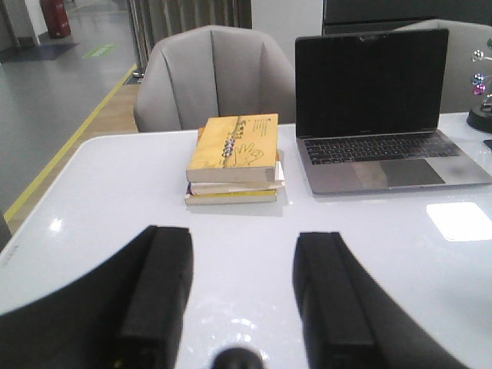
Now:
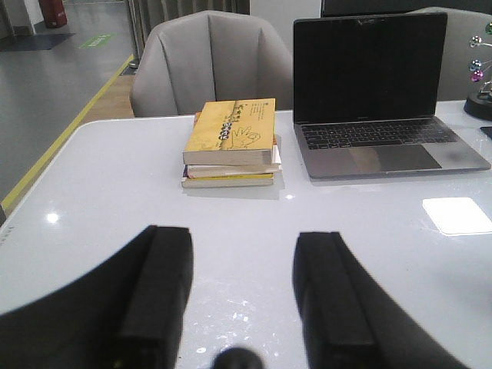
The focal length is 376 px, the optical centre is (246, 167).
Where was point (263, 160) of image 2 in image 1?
[266, 177]
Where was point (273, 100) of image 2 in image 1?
[275, 115]
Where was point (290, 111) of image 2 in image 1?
[293, 125]
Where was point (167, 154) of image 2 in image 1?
[171, 169]
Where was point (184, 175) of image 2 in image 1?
[188, 192]
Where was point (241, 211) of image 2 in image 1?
[245, 228]
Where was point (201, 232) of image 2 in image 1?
[204, 249]
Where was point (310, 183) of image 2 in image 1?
[314, 199]
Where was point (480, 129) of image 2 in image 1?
[483, 142]
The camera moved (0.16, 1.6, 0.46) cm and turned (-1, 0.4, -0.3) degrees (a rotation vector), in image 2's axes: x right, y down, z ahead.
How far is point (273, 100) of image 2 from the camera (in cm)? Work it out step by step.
Same point in image 1: (275, 115)
Lens distortion: small
Without the rotation = (275, 115) rotated by (1, -0.4, 0.3) degrees = (273, 108)
Shift in y = 108 - 100 = 8 px, too small to triangulate
Depth by eye: about 75.6 cm
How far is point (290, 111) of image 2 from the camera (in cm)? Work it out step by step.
Same point in image 1: (293, 125)
Lens distortion: small
Without the rotation = (293, 125) rotated by (1, -0.4, 0.3) degrees = (291, 119)
Shift in y = 119 - 111 = 8 px, too small to triangulate
Depth by eye: about 87.0 cm
